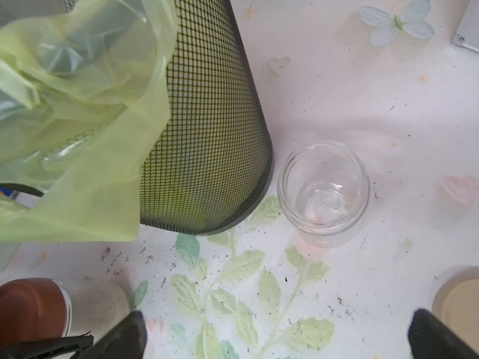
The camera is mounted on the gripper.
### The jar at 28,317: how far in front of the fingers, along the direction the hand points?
96 millimetres

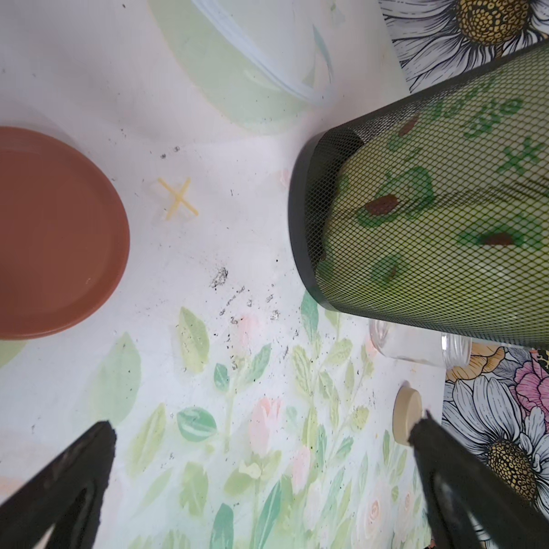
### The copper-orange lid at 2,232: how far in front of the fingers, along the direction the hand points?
48 millimetres

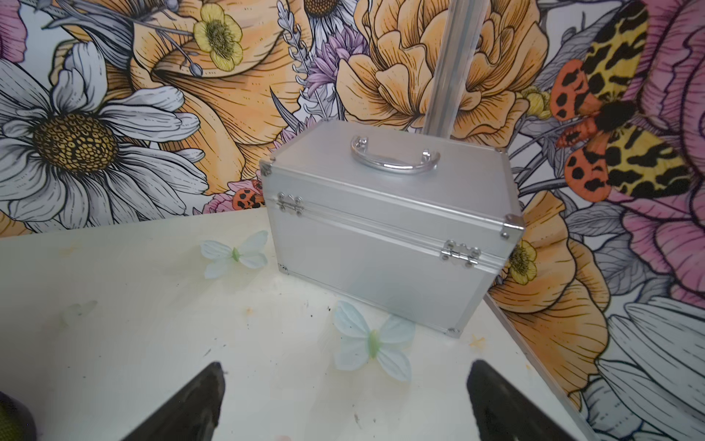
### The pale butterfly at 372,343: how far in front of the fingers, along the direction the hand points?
146 millimetres

